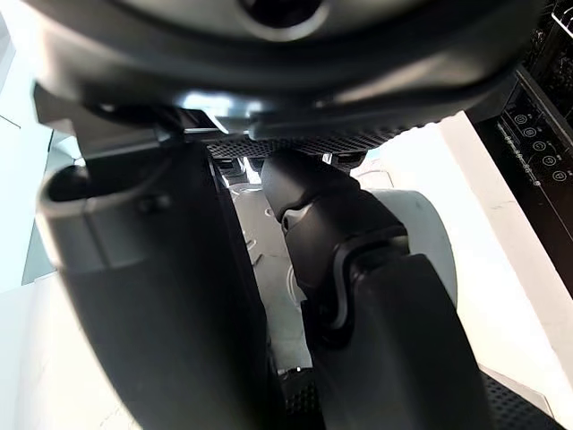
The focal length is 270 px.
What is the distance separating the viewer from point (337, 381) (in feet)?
0.219

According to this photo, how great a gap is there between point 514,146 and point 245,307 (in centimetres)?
49.2

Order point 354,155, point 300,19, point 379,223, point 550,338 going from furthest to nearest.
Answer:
point 550,338
point 354,155
point 379,223
point 300,19

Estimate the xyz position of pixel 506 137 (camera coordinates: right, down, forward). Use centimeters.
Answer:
(32.3, -12.5, 40.6)

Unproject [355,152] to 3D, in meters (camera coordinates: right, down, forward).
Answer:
(0.024, -0.026, 0.103)

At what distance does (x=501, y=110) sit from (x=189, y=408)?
54.6 centimetres

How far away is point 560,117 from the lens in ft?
1.255

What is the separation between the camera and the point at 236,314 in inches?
2.42

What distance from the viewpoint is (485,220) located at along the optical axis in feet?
1.145

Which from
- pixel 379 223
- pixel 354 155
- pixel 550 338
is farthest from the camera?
pixel 550 338

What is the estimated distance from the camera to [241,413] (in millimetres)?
64

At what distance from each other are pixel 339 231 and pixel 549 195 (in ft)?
1.466

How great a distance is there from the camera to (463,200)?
0.403m

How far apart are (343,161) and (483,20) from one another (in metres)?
0.070

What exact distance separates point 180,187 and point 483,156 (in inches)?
16.74

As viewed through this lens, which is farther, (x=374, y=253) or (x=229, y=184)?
(x=229, y=184)

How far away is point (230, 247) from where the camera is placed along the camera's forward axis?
0.063m

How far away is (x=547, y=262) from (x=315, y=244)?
0.369m

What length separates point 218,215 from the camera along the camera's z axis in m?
0.061

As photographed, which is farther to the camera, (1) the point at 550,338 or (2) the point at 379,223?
(1) the point at 550,338

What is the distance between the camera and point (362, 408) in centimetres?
6.1

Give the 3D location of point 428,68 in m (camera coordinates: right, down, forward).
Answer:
(0.023, -0.026, 0.046)

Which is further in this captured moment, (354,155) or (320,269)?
(354,155)
